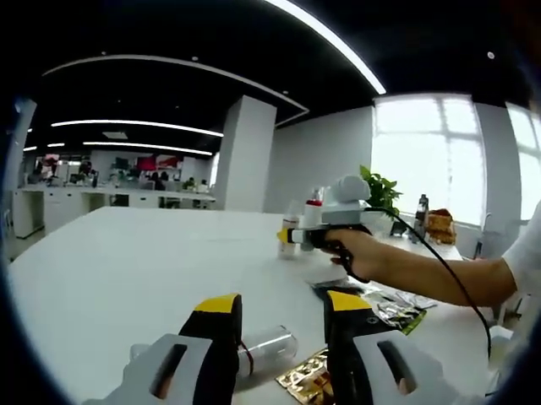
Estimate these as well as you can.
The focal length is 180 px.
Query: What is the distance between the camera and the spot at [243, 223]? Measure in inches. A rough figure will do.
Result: 29
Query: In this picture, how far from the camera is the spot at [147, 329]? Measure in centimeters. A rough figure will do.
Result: 10
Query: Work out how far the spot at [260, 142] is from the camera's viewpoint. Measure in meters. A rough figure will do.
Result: 2.91
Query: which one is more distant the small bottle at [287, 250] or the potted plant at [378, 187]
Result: potted plant
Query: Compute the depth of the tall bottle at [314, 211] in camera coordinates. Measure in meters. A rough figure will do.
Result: 0.40
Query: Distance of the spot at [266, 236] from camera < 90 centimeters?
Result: yes
